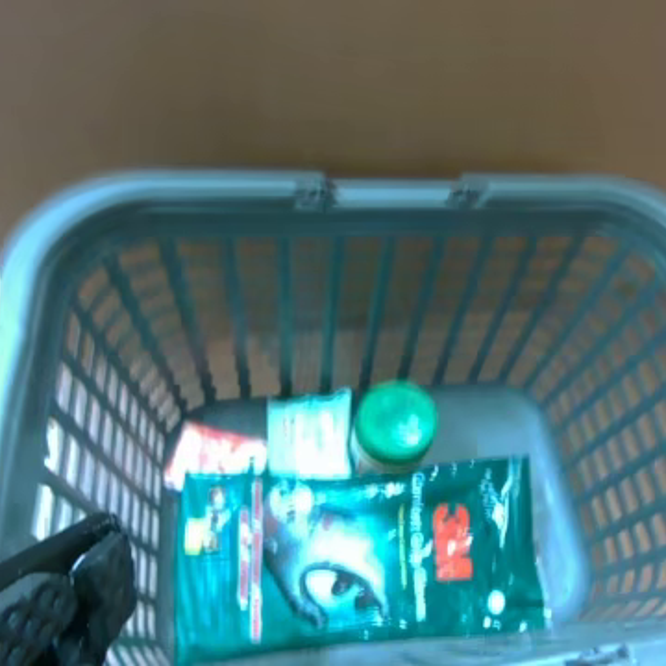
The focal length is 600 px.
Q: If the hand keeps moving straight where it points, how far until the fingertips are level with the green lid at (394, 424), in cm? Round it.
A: 33 cm or so.
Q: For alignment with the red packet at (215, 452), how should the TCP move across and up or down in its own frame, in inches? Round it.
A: The sideways and vertical offset from the gripper's axis to the red packet at (215, 452) is 7 in to the left and 9 in down.
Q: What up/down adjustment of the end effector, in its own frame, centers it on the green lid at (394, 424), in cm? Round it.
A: The TCP, moving up or down in gripper coordinates to center on the green lid at (394, 424), needs to go 20 cm down.
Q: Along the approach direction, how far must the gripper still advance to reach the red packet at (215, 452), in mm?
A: The red packet at (215, 452) is 331 mm ahead.
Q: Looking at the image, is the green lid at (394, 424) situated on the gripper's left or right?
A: Left, judging by the image.
